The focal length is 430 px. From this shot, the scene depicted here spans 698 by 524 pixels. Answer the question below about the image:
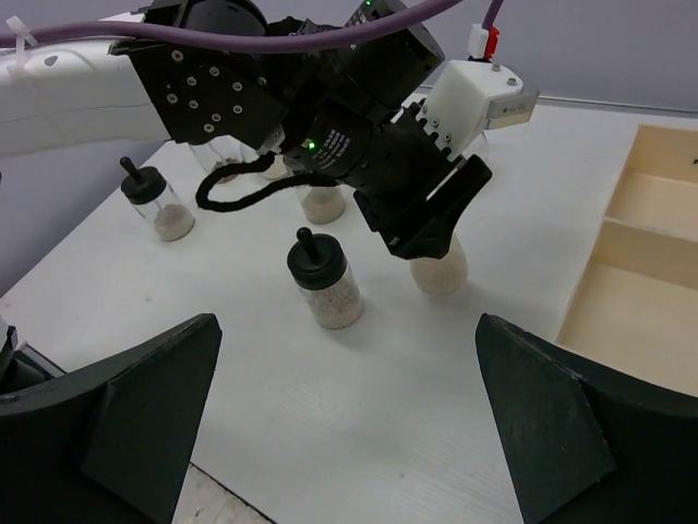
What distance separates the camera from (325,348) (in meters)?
0.512

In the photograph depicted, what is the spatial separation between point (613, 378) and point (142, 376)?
0.330ft

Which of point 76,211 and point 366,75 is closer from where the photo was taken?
point 366,75

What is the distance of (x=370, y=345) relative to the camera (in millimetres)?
501

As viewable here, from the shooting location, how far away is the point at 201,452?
46.9 centimetres

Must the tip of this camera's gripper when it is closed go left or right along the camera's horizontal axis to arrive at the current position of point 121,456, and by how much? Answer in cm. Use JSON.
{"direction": "left", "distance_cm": 4.6}

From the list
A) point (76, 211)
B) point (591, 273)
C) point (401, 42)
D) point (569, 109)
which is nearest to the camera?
point (401, 42)

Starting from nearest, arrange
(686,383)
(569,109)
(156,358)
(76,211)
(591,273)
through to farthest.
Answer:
1. (156,358)
2. (686,383)
3. (591,273)
4. (569,109)
5. (76,211)

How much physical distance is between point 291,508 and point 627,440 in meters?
0.417

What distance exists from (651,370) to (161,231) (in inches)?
26.29

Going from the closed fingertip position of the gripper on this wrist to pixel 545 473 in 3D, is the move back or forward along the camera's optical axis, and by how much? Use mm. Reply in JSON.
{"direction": "back", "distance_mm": 55}

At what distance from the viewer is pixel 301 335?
1.745 feet

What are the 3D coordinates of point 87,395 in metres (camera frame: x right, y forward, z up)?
(-0.047, 0.078, -0.025)

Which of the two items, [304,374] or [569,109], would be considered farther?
[569,109]

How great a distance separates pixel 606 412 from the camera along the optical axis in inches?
2.80

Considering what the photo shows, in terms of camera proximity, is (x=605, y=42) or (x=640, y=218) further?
(x=605, y=42)

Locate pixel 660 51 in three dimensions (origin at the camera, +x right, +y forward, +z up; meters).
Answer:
(0.443, 0.597, 0.293)

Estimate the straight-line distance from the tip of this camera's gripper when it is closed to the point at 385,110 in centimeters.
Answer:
15.9

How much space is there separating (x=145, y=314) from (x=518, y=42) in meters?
0.714

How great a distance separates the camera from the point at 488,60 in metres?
0.303

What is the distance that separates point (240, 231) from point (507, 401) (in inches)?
23.76

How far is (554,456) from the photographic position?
9.0cm

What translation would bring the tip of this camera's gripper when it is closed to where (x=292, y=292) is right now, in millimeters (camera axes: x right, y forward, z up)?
(-70, 428, -22)

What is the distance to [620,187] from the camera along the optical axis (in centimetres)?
54.6

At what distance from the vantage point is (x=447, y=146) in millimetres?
315

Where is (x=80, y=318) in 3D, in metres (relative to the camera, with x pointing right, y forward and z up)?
(-0.401, 0.644, -0.087)

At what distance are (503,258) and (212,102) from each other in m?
0.410
